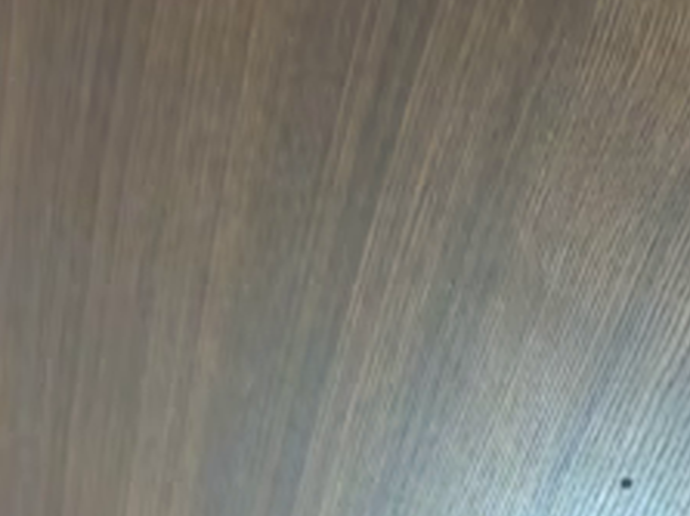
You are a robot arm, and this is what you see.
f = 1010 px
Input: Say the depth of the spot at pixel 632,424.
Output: Looks like 30.4 centimeters.
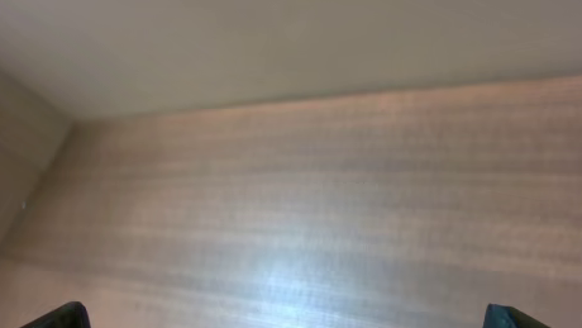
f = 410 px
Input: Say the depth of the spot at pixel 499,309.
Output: Looks like 8.9 centimeters.
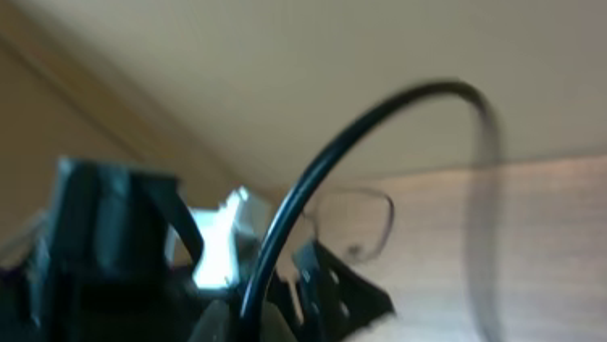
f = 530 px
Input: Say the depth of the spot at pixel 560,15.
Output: Looks like 51.2 centimeters.
